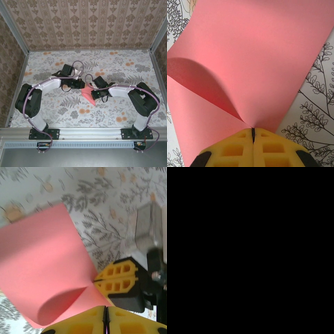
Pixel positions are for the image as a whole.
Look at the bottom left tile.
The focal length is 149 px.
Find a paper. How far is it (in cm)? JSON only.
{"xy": [34, 266], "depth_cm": 15.1}
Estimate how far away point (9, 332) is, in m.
0.136
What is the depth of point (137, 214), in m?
0.112
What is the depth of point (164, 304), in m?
0.146
